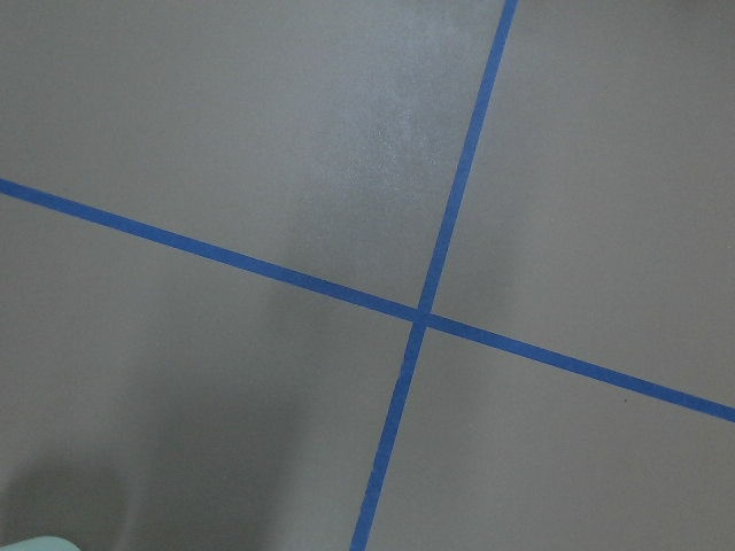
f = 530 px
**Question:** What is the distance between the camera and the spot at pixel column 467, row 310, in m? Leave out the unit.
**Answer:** 0.391

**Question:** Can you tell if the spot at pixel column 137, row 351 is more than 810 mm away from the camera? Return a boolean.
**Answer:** false

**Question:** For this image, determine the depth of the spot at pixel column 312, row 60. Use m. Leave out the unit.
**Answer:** 0.418

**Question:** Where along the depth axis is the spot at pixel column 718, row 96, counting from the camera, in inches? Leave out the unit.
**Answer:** 17.8

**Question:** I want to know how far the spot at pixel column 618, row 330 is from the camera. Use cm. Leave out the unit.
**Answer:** 40.1

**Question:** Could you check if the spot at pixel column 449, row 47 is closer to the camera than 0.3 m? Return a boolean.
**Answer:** false

